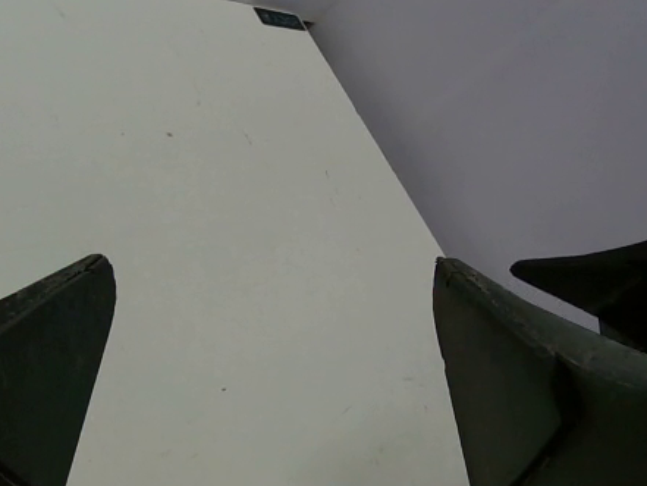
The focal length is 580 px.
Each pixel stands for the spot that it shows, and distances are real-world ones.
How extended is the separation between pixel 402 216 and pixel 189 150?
0.356 meters

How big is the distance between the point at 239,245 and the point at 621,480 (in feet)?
1.714

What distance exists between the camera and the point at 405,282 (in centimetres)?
75.4

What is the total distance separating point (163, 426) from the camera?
0.432 metres

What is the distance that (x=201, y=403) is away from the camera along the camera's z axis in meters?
0.464

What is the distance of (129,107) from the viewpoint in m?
0.558

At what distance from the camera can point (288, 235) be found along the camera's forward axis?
0.636 metres

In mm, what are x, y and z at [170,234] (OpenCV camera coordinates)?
(-140, -8, 521)

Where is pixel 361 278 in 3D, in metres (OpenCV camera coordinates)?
(0.045, 0.041, 0.692)

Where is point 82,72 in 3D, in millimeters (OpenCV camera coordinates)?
(-233, -165, 536)

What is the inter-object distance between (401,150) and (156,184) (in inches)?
19.51

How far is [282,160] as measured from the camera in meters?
0.694

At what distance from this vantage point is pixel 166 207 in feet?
1.747

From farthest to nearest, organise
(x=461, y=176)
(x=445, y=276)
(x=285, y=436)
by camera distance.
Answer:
(x=461, y=176) > (x=285, y=436) > (x=445, y=276)

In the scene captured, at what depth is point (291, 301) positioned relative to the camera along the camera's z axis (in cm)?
58.9

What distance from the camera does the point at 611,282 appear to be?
390 mm

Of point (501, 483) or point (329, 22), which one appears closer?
point (501, 483)

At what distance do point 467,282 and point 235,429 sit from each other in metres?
0.392

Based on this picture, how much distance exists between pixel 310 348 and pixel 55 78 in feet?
1.160

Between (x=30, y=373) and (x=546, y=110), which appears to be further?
(x=546, y=110)

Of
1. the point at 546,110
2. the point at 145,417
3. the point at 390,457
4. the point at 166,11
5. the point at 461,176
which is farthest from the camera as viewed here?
the point at 461,176

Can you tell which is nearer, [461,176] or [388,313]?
[388,313]

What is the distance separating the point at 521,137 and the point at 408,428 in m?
0.444
